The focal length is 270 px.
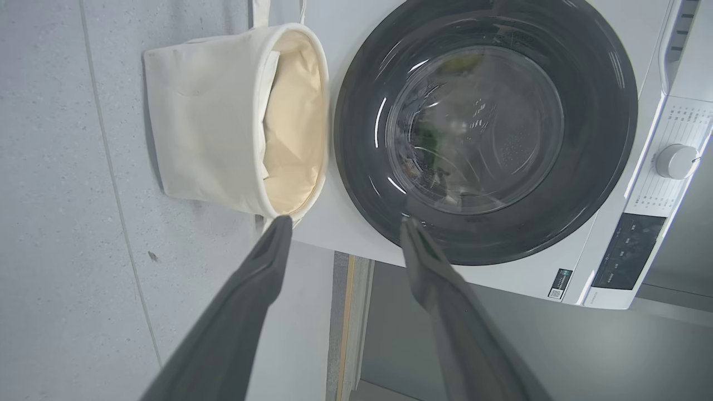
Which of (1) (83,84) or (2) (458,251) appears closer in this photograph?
(1) (83,84)

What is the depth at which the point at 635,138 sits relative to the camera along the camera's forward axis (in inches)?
15.63

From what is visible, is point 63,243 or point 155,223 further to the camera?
point 155,223

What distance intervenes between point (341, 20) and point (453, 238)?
0.460 meters

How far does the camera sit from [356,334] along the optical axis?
1.684m

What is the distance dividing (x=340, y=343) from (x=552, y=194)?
145.6cm

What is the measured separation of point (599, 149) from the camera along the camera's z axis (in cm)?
40.5

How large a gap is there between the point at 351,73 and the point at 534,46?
29.6 cm

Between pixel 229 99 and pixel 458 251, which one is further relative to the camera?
pixel 458 251

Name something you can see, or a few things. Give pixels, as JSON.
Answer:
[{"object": "knob", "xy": [675, 161]}]

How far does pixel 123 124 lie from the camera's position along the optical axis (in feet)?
1.221

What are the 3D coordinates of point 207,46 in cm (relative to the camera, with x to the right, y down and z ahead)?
(-19.9, -19.8, 35.5)

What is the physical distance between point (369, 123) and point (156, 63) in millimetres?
341

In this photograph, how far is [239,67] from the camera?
33.8 cm

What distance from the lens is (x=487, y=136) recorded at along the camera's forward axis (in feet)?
1.646

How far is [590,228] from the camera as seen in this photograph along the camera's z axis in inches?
17.86

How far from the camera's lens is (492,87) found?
1.572 ft

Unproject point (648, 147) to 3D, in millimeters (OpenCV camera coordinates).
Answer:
(442, -72, 394)
